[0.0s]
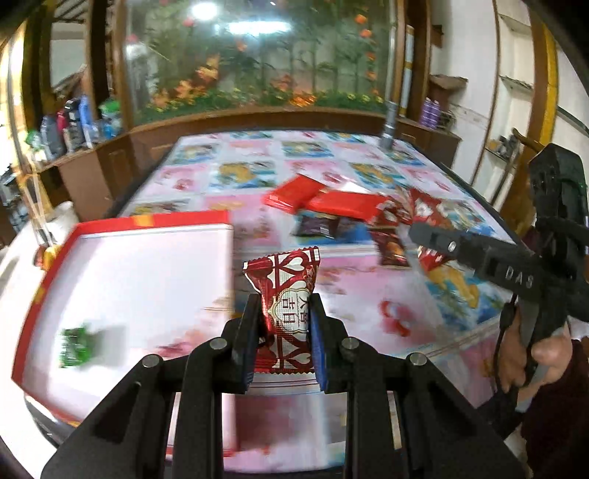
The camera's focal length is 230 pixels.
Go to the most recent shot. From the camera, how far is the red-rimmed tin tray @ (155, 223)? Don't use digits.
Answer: Eleven inches
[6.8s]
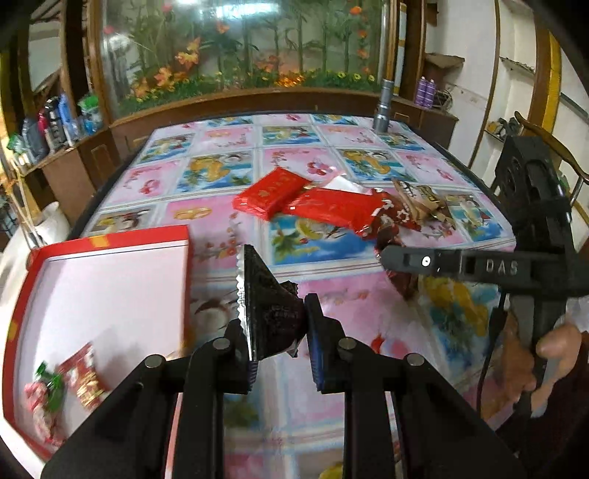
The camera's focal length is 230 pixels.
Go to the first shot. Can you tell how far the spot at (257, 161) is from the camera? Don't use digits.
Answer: Nineteen inches
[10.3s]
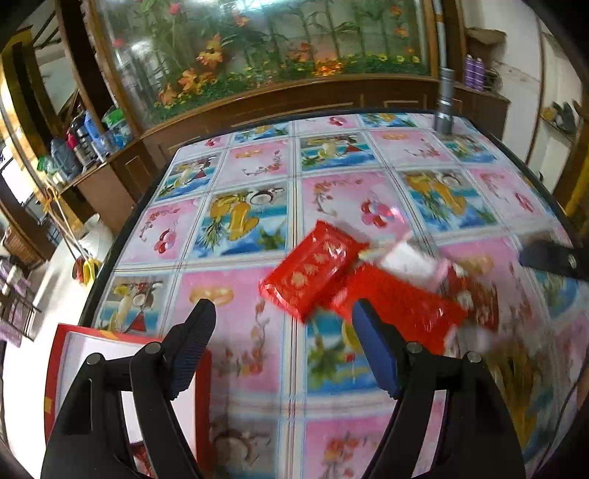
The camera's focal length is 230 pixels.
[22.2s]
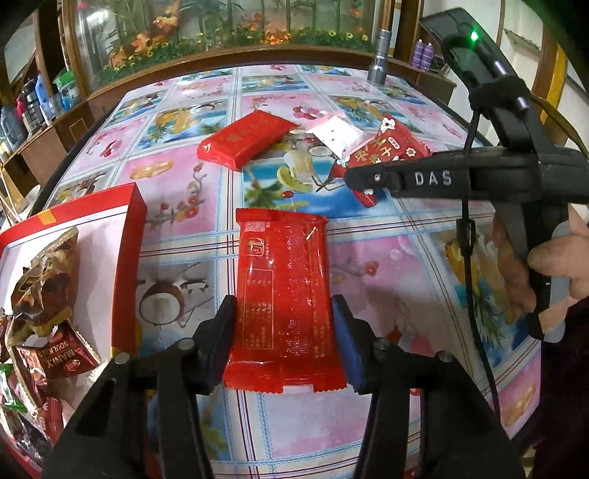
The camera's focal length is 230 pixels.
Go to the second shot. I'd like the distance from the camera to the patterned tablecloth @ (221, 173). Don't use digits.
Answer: Fourteen inches
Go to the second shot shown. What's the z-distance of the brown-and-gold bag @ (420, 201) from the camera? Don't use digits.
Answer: Ten inches
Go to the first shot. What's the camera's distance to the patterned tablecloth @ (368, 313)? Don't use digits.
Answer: Eight inches
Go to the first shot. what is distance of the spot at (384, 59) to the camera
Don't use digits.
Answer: Forty-two inches
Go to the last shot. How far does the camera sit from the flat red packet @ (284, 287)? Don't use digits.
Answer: Five inches
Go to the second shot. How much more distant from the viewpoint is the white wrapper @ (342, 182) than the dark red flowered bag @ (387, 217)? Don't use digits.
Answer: Two inches
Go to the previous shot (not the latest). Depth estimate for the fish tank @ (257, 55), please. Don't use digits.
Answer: Thirty-four inches
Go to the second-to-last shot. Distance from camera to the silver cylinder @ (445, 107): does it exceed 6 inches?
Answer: Yes
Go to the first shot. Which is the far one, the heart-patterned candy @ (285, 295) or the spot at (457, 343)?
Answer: The spot at (457, 343)
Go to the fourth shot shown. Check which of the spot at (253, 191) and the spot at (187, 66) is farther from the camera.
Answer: The spot at (187, 66)
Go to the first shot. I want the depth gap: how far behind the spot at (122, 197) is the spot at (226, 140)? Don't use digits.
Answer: Eight inches
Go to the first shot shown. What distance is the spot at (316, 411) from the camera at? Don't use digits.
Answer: Five inches
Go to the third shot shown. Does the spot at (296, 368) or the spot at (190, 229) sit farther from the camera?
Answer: The spot at (190, 229)
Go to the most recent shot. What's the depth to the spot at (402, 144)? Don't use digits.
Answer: Six inches
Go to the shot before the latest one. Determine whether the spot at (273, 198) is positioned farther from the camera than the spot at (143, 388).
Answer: Yes
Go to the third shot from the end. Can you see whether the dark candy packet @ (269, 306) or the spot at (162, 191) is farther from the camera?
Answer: The spot at (162, 191)
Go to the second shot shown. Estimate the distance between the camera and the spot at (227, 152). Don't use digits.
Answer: Sixteen inches
